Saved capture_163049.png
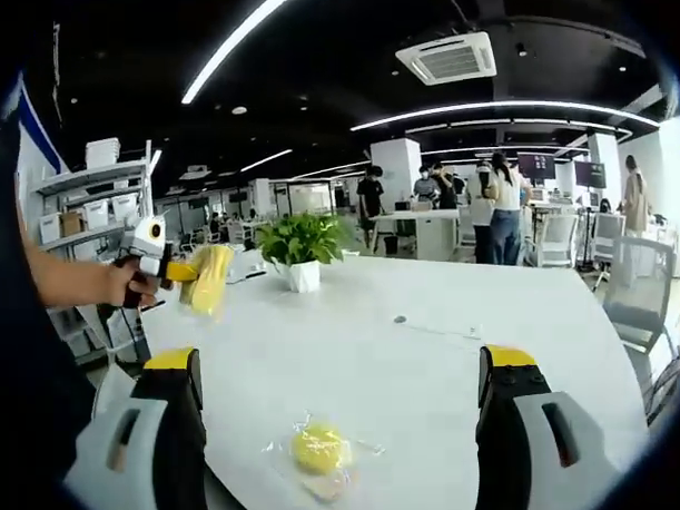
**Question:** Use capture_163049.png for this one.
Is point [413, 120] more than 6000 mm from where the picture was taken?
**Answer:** No

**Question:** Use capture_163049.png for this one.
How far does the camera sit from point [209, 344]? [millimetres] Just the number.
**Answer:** 582

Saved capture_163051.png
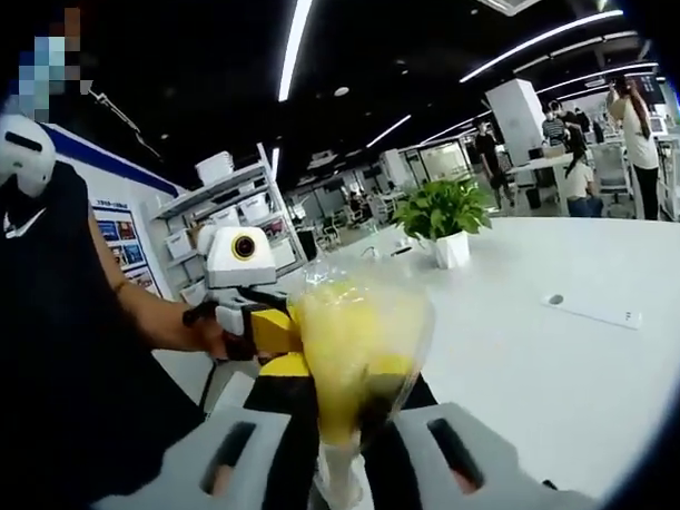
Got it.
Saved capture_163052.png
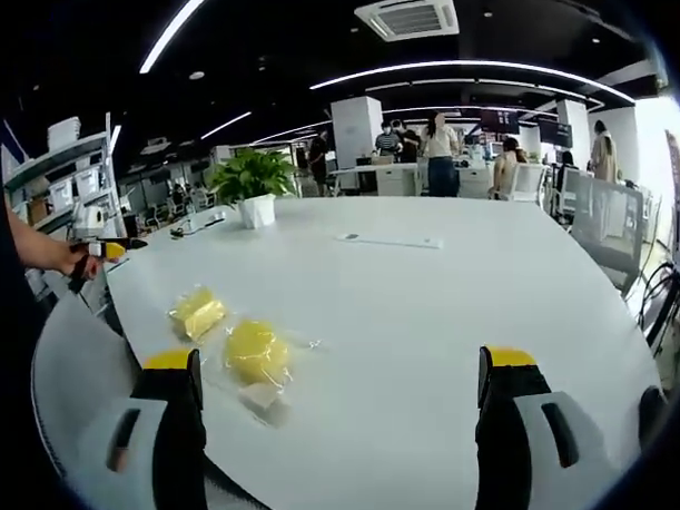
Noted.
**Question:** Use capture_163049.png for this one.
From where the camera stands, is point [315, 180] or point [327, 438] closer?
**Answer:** point [327, 438]

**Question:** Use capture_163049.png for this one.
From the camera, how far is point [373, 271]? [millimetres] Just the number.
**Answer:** 1118

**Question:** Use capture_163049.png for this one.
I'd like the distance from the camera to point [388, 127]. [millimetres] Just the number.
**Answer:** 4438

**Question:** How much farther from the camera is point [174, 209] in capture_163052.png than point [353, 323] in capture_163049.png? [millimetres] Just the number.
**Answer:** 4073

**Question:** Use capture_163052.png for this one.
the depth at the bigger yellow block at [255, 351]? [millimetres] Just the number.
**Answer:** 246

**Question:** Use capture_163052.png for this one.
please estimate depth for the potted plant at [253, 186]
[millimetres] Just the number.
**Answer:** 814

